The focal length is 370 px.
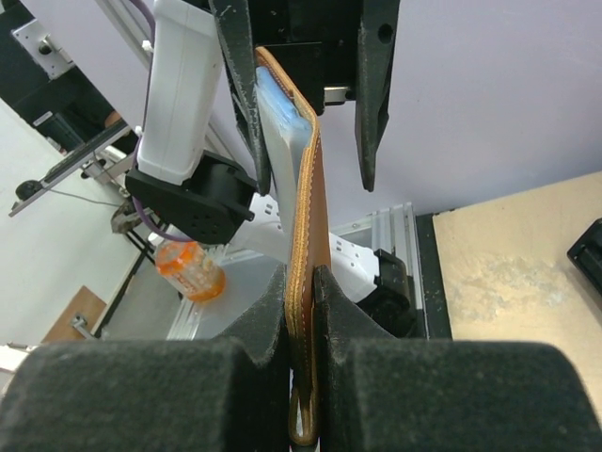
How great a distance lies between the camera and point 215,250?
1.00 m

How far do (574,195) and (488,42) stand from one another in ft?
0.97

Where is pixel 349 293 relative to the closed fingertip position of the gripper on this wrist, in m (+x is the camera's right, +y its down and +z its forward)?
(0.058, 0.068, 0.347)

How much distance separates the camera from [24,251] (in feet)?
7.43

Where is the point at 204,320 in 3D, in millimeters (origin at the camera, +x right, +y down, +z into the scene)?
(-234, 204, 842)

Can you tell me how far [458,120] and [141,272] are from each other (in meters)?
2.80

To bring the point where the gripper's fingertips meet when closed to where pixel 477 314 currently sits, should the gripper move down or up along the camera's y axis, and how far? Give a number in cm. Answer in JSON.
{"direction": "down", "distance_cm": 11.1}

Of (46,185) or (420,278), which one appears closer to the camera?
(420,278)

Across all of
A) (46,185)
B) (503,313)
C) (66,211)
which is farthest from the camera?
(66,211)

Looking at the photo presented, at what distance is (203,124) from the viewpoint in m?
0.36

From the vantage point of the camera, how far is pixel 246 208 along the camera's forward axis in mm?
425

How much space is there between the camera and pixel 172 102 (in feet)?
1.10

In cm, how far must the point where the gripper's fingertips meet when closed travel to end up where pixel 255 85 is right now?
10.6

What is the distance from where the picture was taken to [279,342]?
7.6 cm

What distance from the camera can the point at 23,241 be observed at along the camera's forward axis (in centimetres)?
227.1

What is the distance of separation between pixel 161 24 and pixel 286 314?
0.29 meters

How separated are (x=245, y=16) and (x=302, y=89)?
0.194 feet

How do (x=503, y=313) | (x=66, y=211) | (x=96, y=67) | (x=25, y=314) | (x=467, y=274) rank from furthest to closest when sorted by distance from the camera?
(x=66, y=211)
(x=25, y=314)
(x=96, y=67)
(x=467, y=274)
(x=503, y=313)

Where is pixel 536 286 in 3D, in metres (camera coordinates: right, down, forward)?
(0.341, 0.083, 0.543)

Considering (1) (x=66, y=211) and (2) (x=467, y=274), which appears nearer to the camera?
(2) (x=467, y=274)

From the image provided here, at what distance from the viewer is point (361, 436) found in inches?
1.28

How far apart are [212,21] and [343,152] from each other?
464 millimetres

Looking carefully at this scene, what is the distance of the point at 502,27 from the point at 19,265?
2.69 m

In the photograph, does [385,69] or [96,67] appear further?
[96,67]

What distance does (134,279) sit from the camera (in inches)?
113.78

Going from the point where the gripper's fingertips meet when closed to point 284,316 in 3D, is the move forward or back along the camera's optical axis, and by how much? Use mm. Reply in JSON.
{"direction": "back", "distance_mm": 58}

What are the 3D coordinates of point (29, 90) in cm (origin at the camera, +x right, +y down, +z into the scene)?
(-69.3, -34.9, 91.0)
